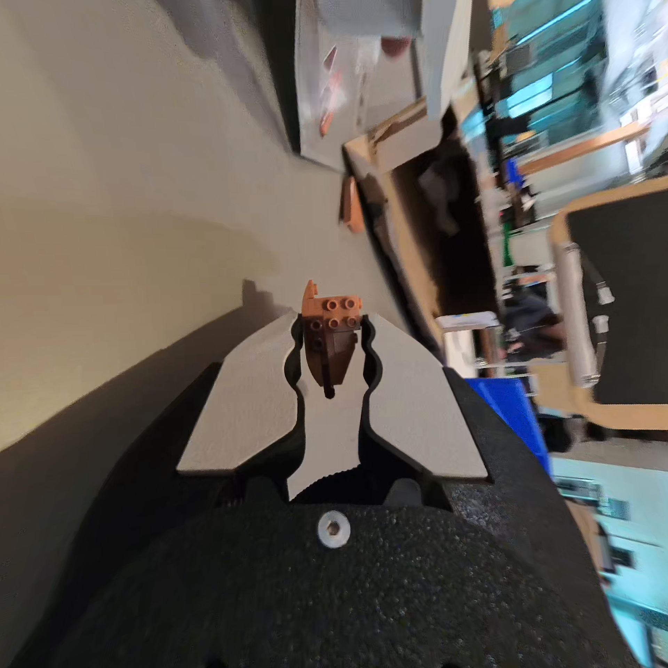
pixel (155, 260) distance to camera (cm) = 11.3
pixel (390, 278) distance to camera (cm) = 29.0
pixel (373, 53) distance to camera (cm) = 25.8
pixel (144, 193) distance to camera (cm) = 11.2
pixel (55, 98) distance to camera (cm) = 9.4
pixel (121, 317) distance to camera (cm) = 10.2
